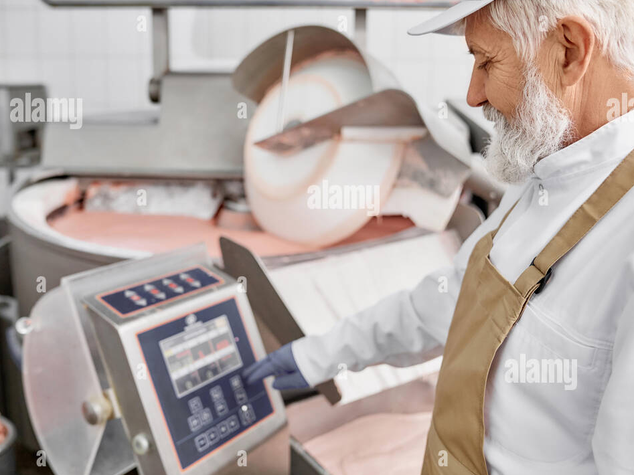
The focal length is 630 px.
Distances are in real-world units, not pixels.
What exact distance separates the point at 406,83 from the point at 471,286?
10.5 ft

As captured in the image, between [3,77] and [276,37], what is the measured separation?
3.00 meters

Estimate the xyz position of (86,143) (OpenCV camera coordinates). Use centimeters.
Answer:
(-73, -30, 201)

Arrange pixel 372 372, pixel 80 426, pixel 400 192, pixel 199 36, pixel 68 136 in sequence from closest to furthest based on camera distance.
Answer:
pixel 80 426 < pixel 372 372 < pixel 400 192 < pixel 68 136 < pixel 199 36

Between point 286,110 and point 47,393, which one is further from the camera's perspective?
point 286,110

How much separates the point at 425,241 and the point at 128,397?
913mm

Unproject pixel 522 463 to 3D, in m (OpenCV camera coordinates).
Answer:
(0.25, 0.27, 0.75)

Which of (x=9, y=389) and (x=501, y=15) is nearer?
(x=501, y=15)

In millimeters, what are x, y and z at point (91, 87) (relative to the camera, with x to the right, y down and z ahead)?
(-1396, -928, 3933)

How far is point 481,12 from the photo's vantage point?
0.77 meters

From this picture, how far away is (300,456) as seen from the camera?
132 cm

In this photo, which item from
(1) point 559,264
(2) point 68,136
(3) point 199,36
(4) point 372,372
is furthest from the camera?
(3) point 199,36

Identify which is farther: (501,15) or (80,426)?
(80,426)

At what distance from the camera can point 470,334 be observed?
2.65 ft

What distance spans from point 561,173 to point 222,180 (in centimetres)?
153

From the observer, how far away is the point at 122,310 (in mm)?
1038

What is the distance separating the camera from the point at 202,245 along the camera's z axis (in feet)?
4.20

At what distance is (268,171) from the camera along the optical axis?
1.77 metres

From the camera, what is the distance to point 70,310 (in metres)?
1.10

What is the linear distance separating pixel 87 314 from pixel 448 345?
610 millimetres

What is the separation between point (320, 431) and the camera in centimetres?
146

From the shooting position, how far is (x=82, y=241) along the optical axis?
1.63 m

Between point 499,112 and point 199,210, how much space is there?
143cm
